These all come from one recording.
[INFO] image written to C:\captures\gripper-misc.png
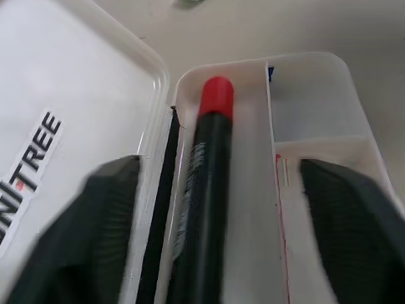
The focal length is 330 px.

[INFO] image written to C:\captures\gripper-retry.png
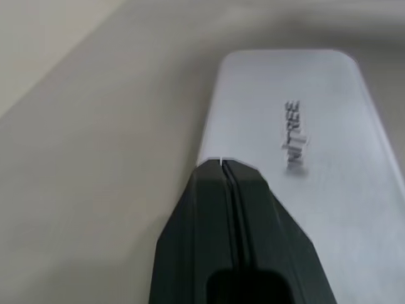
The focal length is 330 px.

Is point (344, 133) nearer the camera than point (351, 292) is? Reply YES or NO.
NO.
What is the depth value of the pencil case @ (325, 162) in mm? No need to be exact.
The distance from the camera to the pencil case @ (325, 162) is 121 mm.
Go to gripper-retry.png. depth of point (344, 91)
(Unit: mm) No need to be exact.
The range from the camera to point (344, 91) is 149 mm.
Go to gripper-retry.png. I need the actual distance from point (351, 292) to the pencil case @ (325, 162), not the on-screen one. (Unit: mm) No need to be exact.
In the real scene, point (351, 292) and the pencil case @ (325, 162) are separated by 47 mm, point to point.
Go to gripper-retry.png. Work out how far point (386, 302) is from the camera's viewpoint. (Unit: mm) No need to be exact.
The distance between the camera and point (386, 302) comes out to 88 mm.
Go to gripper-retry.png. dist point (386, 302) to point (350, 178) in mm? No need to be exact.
The actual distance between point (386, 302) and point (350, 178) is close to 42 mm.
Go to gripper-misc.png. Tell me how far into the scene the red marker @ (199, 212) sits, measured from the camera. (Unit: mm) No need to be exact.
The camera sees the red marker @ (199, 212) at a depth of 120 mm.
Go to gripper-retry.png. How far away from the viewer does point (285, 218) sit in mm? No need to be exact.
Point (285, 218) is at a depth of 69 mm.
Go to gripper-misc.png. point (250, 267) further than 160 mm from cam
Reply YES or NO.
NO.
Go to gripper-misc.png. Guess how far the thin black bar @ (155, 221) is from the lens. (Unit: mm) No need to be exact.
The distance between the lens and the thin black bar @ (155, 221) is 125 mm.
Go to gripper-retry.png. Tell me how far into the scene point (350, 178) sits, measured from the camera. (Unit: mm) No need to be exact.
The camera sees point (350, 178) at a depth of 117 mm.
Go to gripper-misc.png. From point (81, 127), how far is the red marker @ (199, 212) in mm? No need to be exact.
Taking depth into account, point (81, 127) and the red marker @ (199, 212) are 55 mm apart.
